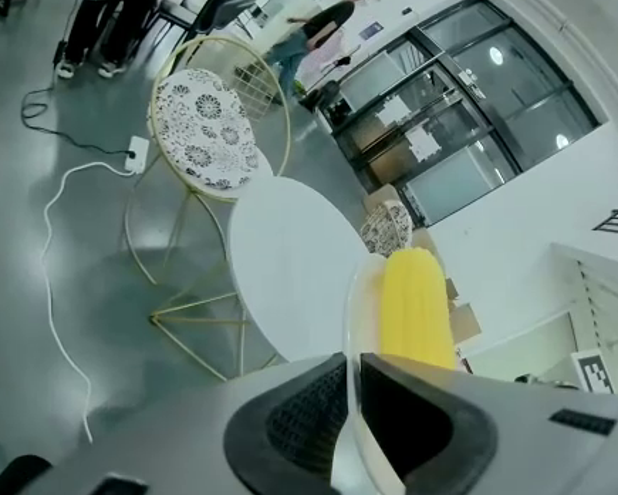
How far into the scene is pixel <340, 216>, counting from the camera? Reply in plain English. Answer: Estimated at 0.65 meters.
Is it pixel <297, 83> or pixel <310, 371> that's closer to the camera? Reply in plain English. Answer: The closer one is pixel <310, 371>.
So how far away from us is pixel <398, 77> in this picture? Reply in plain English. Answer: 3.19 meters or so.
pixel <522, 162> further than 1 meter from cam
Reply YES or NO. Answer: YES.
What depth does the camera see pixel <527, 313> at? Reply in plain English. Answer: 2.36 meters, roughly.
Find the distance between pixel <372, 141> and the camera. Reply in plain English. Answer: 3.61 meters or so.
